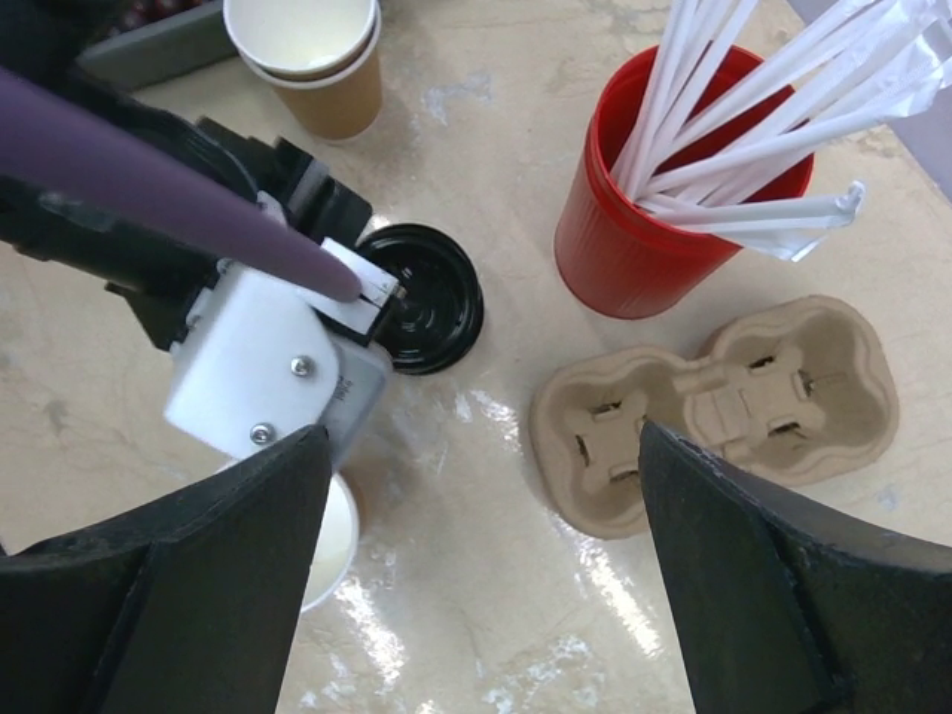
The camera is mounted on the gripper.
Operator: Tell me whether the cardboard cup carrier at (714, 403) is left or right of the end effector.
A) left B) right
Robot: B
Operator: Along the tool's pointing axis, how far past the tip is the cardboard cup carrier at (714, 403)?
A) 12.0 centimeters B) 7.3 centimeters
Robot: A
